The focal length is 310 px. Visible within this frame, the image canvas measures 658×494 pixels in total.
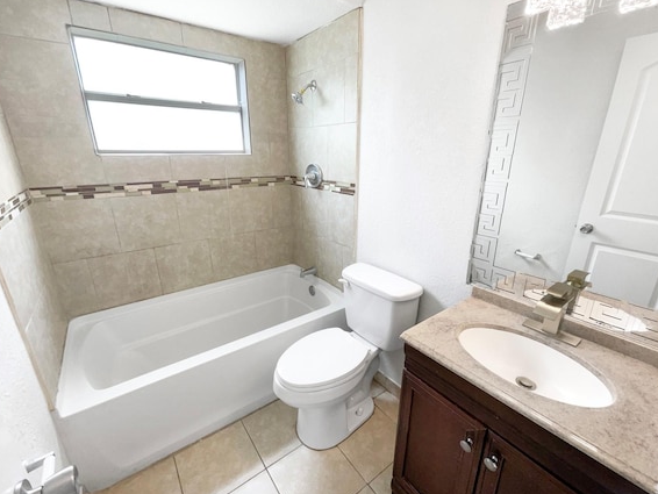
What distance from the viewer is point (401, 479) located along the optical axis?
119 cm

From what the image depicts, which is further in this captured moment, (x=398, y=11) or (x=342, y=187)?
(x=342, y=187)

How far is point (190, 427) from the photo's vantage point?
1520 millimetres

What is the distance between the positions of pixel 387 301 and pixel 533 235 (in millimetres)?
683

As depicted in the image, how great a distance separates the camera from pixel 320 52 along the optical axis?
72.8 inches

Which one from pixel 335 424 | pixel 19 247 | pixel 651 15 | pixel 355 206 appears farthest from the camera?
pixel 355 206

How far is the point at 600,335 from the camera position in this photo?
0.95m

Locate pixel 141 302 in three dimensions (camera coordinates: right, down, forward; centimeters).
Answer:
(-121, 36, 200)

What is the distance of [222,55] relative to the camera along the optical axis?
196 centimetres

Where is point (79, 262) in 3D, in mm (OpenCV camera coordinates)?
(-1409, 86, 1769)

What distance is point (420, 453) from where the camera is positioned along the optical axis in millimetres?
1082

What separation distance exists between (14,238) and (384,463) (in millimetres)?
1811

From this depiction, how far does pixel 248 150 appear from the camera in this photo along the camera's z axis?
2.22 m

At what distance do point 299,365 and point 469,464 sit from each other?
0.76 meters

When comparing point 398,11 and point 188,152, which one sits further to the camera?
point 188,152

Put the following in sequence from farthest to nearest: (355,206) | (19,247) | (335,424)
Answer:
(355,206) > (335,424) > (19,247)

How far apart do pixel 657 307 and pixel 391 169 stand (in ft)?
3.62

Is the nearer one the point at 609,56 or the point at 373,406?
the point at 609,56

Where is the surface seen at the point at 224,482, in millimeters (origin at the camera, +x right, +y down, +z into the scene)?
(-457, 1043, 1362)

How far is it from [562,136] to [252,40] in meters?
1.91

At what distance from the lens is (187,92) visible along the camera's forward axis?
6.55ft

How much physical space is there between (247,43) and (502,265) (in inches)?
79.7

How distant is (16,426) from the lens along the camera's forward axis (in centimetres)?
80
